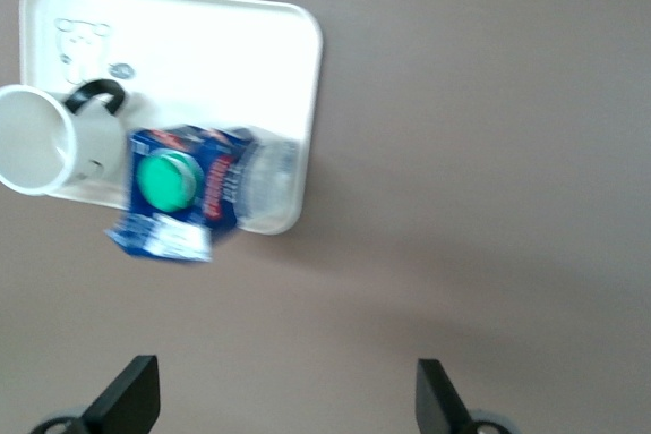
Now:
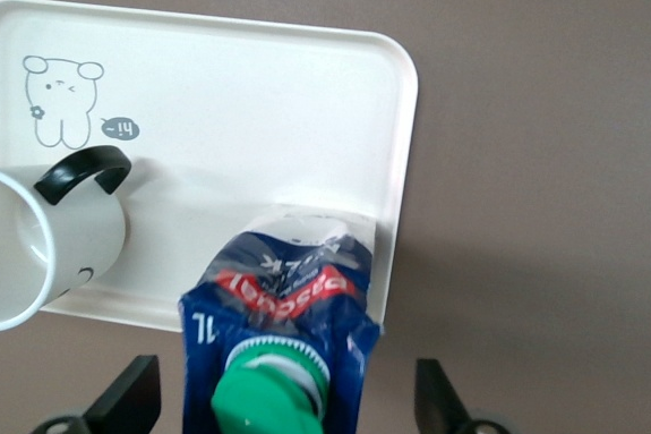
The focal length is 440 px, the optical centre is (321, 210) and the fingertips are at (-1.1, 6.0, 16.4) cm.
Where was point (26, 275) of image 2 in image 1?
[51, 164]
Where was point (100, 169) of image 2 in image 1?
[105, 95]
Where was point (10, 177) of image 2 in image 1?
[48, 94]
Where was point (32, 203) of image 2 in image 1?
[61, 111]
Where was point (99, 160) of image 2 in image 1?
[104, 88]
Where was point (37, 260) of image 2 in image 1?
[60, 156]
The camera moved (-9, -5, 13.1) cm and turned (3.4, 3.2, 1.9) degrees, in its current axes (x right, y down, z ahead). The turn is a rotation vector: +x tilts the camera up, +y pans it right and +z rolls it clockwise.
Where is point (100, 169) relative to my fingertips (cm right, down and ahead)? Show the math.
In image 1: (105, 95)
Lens distortion: small
With the camera's turn undone = (105, 95) rotated by (-3.4, -3.2, -1.9) degrees = (73, 127)
Disparity in y = 127 - 169 = -42 px
Pixels from centre = 127 - 210 = -83 px
Depth = (focal length × move down - pixels from centre × move ahead) / disparity = (440 × (-5) - (-83) × 13.1) / (-42) = (-2200 - (-1087.3)) / (-42) = -1112.7 / (-42) = 26.5 cm
Right of the camera = (x - centre x) × depth / focal length = (100 - 321) × 26.5 / 440 = -13.3 cm
Down from the camera = (y - centre y) × depth / focal length = (169 - 210) × 26.5 / 440 = -2.5 cm
From the fingertips = (right, down, depth) - fingertips = (-13.3, -2.5, 26.5) - (-1.1, 6.0, 16.4) = (-12.2, -8.5, 10.1) cm
Between the fingers? no
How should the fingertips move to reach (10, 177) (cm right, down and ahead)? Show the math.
In image 1: (48, 94)
Lens distortion: small
With the camera's turn undone = (48, 94) rotated by (-3.4, -3.2, -1.9) degrees = (13, 127)
Disparity in y = 127 - 177 = -50 px
Pixels from centre = 127 - 210 = -83 px
Depth = (focal length × move down - pixels from centre × move ahead) / disparity = (440 × (-5) - (-83) × 13.1) / (-50) = (-2200 - (-1087.3)) / (-50) = -1112.7 / (-50) = 22.3 cm
Right of the camera ≈ -16.0 cm
Down from the camera ≈ -1.7 cm
From the fingertips = (right, down, depth) - fingertips = (-16.0, -1.7, 22.3) - (-1.1, 6.0, 16.4) = (-14.9, -7.7, 5.9) cm
Between the fingers? no
